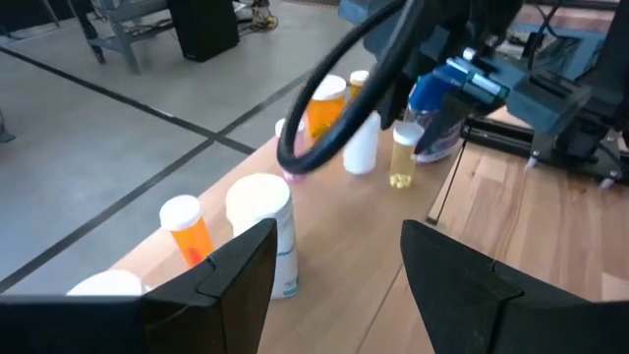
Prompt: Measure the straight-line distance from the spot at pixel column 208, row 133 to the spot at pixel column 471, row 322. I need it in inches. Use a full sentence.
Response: Going straight from the spot at pixel column 208, row 133 to the spot at pixel column 471, row 322 covers 86.2 inches.

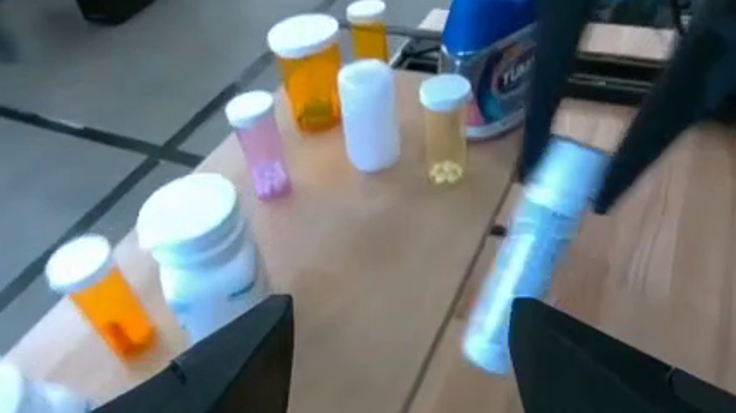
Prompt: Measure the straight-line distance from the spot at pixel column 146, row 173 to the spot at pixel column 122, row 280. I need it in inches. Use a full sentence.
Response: Going straight from the spot at pixel column 146, row 173 to the spot at pixel column 122, row 280 covers 73.0 inches.

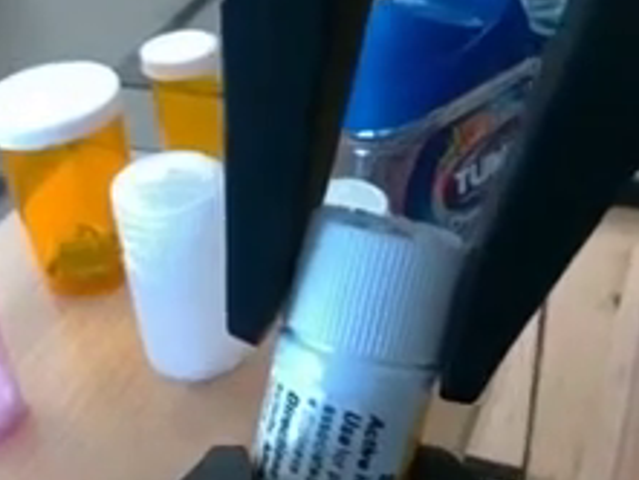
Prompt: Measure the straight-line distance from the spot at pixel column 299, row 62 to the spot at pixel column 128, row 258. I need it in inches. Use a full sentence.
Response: Going straight from the spot at pixel column 299, row 62 to the spot at pixel column 128, row 258 covers 7.1 inches.

